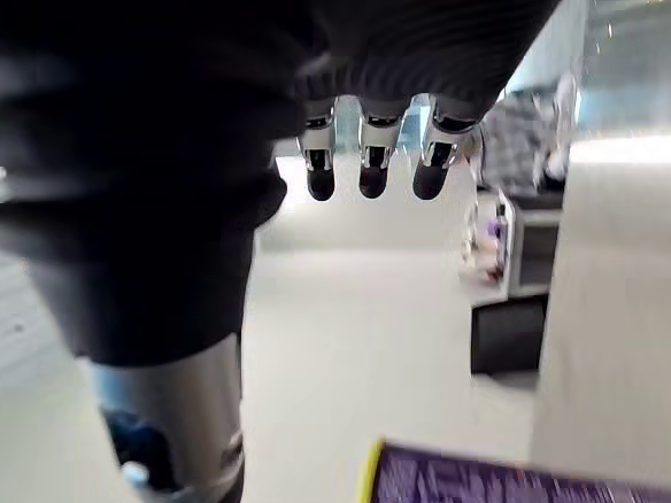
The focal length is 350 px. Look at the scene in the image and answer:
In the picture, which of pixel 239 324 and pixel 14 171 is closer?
pixel 14 171

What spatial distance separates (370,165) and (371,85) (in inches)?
4.92

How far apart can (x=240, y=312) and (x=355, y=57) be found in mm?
57

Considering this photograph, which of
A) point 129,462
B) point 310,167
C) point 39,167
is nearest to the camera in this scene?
point 39,167

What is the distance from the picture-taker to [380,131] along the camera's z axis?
0.162 m

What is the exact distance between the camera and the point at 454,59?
76 millimetres

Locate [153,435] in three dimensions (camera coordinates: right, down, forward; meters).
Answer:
(-0.036, 0.036, 0.065)

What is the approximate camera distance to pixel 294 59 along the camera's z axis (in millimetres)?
55

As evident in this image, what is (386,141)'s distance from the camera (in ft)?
0.562

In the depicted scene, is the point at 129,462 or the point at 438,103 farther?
the point at 438,103

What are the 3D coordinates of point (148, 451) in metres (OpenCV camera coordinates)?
(-0.037, 0.040, 0.066)

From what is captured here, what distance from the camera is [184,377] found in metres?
0.064

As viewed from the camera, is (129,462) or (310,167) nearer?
(129,462)

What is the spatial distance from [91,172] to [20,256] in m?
0.019

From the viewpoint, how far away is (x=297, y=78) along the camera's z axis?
6.5 cm

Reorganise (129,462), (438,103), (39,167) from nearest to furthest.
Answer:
(39,167)
(129,462)
(438,103)

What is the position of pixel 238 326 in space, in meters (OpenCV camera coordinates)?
(-0.020, 0.016, 0.071)

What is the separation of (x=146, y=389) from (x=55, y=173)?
0.131ft

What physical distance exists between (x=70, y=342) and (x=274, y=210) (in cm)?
4.4

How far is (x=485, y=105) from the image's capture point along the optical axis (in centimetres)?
9.7

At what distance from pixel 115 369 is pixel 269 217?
0.130 feet

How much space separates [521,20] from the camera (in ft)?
0.229

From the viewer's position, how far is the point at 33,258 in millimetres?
51
